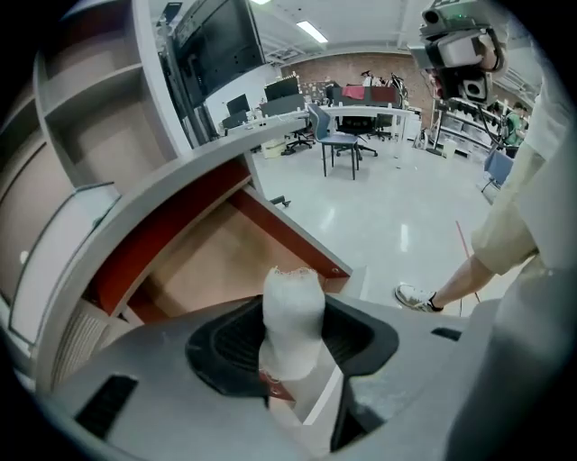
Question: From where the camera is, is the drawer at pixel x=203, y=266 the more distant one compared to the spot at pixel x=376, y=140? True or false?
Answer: false

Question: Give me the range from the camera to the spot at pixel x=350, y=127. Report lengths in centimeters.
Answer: 172.6 cm

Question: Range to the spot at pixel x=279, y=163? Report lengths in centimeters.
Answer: 225.0 cm

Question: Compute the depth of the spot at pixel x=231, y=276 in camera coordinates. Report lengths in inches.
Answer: 6.7 in

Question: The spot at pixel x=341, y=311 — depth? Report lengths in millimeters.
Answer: 67 mm

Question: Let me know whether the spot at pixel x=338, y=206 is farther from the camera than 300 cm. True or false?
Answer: false

